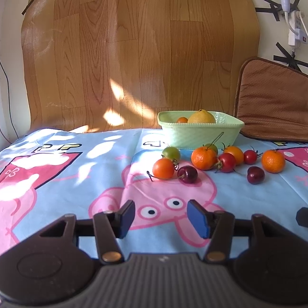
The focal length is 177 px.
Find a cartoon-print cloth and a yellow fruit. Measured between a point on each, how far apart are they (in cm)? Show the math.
Cartoon-print cloth: pixel (69, 189), depth ≈ 22.2 cm
Yellow fruit: pixel (201, 116), depth ≈ 38.2 cm
Gap across the image ≈ 26.0 cm
Depth gap = 38.2 - 22.2 = 16.0 cm
Total distance = sqrt(gap across the image^2 + depth gap^2) = sqrt(26.0^2 + 16.0^2) = 30.5 cm
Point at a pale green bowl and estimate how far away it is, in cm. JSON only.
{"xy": [200, 136], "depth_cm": 32.3}
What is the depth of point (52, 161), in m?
0.31
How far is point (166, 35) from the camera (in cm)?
39.1
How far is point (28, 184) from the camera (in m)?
0.23
